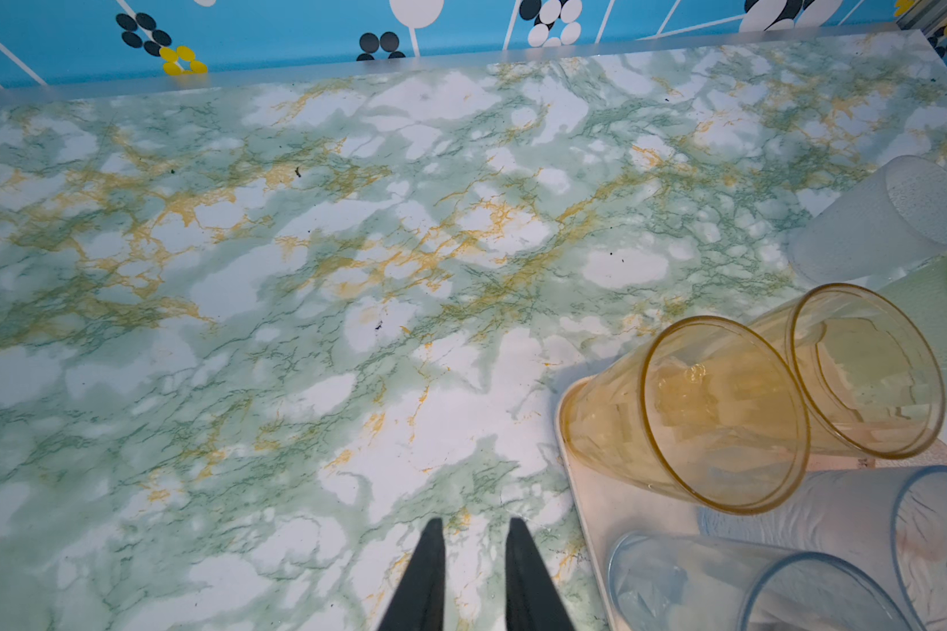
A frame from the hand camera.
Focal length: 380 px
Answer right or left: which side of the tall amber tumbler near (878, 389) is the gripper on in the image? left
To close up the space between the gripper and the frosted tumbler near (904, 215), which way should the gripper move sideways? right
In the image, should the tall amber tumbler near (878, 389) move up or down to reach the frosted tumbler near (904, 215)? up
